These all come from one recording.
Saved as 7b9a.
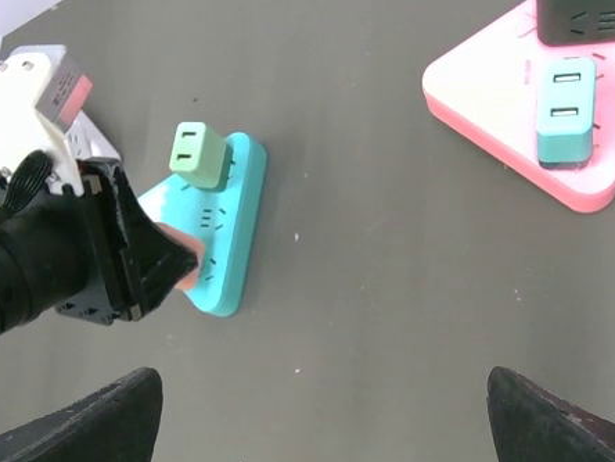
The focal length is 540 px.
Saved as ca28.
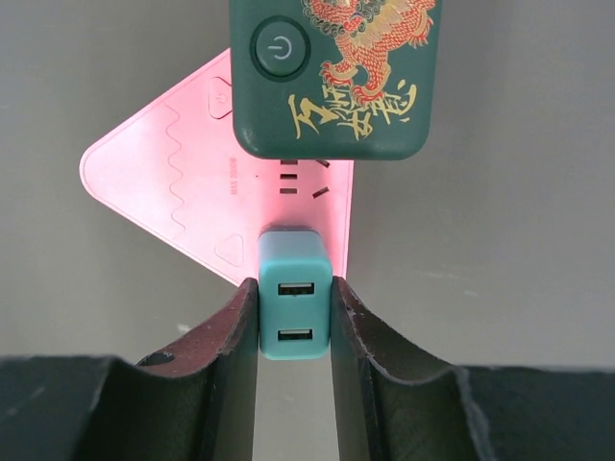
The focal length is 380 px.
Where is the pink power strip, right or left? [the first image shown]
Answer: Right
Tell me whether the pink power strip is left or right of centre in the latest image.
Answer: Left
